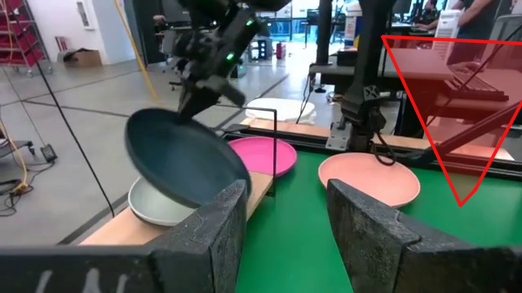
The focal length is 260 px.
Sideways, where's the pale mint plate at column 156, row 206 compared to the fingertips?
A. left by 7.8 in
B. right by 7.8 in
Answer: A. left by 7.8 in
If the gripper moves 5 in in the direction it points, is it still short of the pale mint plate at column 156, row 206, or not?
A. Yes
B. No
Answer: A. Yes
